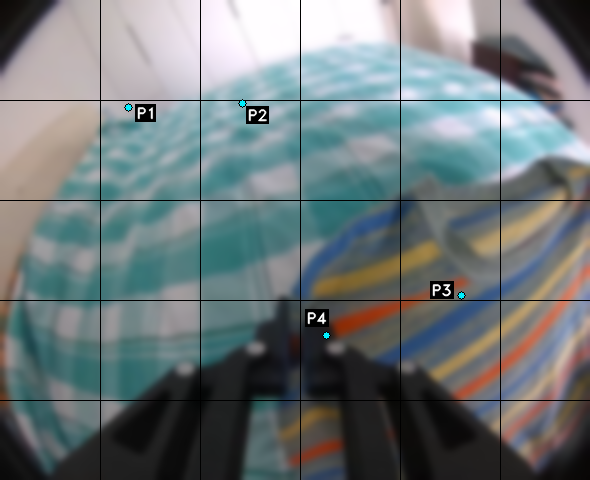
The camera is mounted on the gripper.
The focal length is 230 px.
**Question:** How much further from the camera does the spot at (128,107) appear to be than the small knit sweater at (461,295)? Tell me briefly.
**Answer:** 110.2 centimetres, approximately.

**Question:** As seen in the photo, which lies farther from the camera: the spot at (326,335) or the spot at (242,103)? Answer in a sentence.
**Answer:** I'd go with the spot at (242,103).

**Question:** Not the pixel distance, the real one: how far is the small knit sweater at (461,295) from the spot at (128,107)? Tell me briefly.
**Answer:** 218.5 centimetres or so.

